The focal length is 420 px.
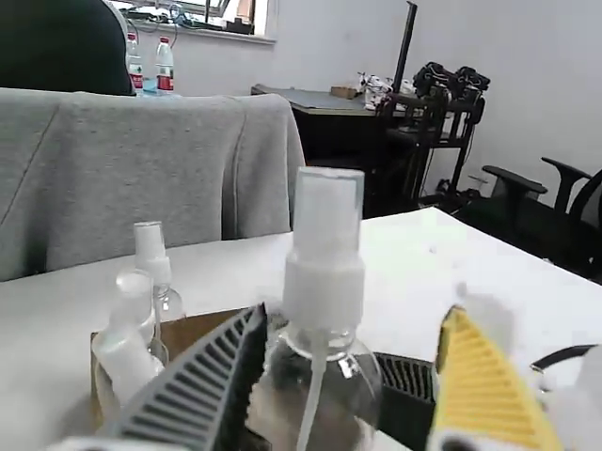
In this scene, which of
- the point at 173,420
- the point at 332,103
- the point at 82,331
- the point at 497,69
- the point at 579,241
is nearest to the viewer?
the point at 173,420

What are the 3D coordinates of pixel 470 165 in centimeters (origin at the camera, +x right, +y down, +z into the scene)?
(104.1, -37.1, 263.1)

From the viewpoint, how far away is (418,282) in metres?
0.537

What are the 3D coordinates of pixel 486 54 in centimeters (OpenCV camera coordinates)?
(104.8, -97.1, 242.2)

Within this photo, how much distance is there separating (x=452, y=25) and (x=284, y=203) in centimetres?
244.7

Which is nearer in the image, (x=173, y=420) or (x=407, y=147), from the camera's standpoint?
(x=173, y=420)

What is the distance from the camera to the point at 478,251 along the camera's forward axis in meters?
0.637

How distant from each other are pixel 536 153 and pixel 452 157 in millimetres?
506

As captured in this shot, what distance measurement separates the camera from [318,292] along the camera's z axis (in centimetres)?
12.0

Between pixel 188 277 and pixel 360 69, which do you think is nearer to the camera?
pixel 188 277

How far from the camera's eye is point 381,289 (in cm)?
51.2

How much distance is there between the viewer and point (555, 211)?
170.8cm

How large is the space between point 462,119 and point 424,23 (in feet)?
3.302

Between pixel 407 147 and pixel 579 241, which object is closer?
pixel 579 241

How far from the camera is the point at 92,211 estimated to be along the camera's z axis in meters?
0.471

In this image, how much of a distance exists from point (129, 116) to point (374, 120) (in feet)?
5.758

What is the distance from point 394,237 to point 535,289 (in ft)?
0.654

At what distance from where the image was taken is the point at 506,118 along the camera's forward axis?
2385 mm

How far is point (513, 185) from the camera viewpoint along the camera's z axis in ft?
4.766

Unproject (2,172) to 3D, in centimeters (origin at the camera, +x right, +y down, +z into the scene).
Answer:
(-29.2, -5.2, 41.4)

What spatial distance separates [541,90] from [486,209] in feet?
3.149

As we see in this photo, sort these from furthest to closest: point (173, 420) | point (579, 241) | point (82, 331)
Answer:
1. point (579, 241)
2. point (82, 331)
3. point (173, 420)

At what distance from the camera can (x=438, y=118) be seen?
1817mm
